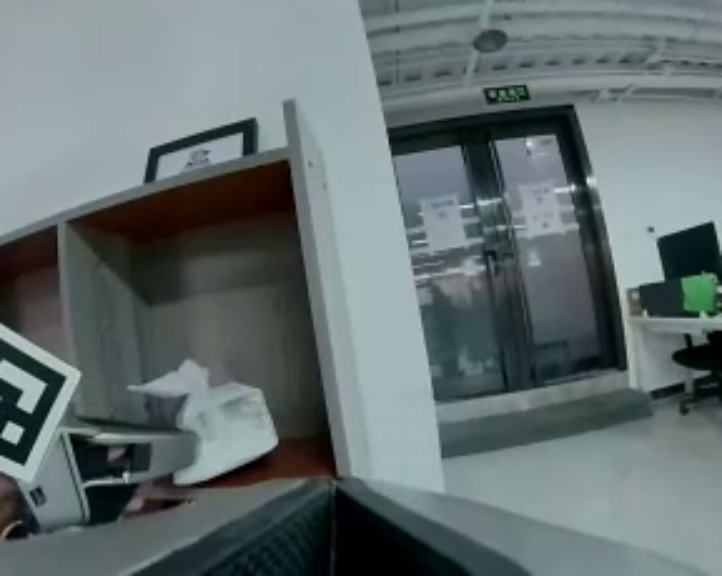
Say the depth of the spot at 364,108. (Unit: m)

Estimated at 0.431 m.

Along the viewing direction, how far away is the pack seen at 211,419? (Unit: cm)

Close to 28.6 cm.

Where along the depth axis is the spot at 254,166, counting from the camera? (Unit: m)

Estimated at 0.300 m.

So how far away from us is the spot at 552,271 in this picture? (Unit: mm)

It's 2796 mm away.

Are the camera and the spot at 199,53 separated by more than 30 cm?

yes

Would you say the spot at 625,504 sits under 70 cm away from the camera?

no

